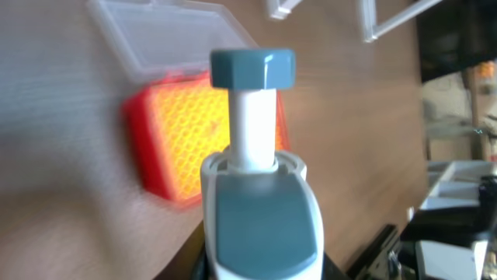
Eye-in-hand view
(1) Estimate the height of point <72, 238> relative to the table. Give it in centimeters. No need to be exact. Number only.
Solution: 0
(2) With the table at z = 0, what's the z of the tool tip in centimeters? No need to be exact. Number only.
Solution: 15
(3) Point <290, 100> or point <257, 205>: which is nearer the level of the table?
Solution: point <290, 100>
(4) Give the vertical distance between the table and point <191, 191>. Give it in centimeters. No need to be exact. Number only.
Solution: 5
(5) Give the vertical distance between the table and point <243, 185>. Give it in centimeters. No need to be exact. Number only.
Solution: 17
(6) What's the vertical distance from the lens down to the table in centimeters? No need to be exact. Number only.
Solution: 22
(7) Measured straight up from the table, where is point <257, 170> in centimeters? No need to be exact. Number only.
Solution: 17
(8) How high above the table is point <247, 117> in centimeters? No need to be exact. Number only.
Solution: 17
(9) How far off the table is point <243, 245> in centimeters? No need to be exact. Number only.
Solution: 18
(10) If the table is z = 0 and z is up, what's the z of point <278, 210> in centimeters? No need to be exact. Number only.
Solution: 18
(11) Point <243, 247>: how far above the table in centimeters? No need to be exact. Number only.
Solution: 18
